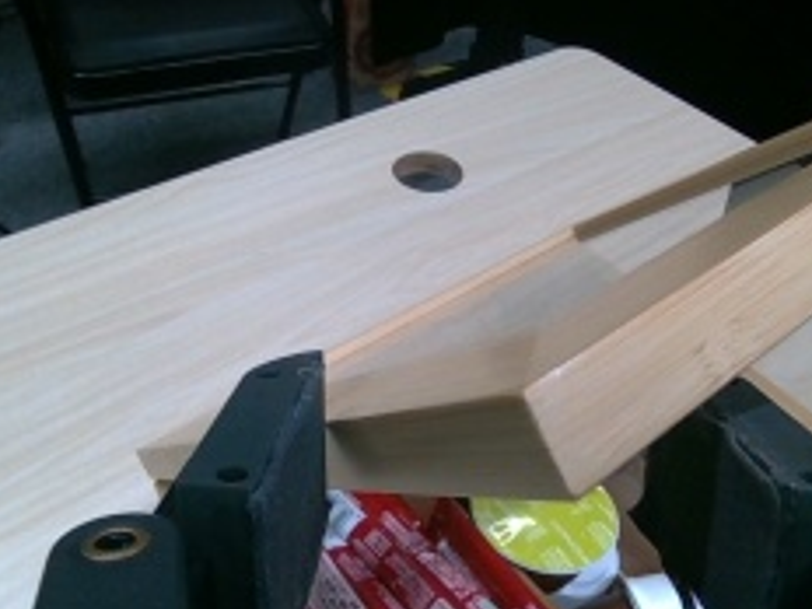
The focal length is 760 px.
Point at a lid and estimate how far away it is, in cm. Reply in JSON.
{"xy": [554, 537], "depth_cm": 26.1}
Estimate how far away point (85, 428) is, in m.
0.366
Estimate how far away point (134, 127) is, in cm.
163.6
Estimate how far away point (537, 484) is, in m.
0.090
